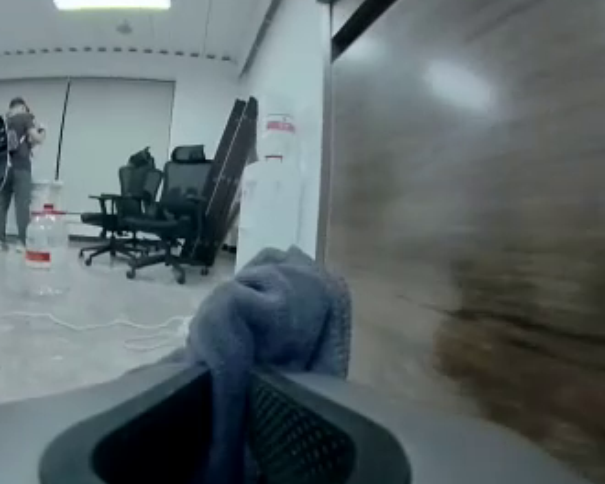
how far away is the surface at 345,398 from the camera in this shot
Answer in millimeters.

80

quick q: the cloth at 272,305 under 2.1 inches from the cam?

nope

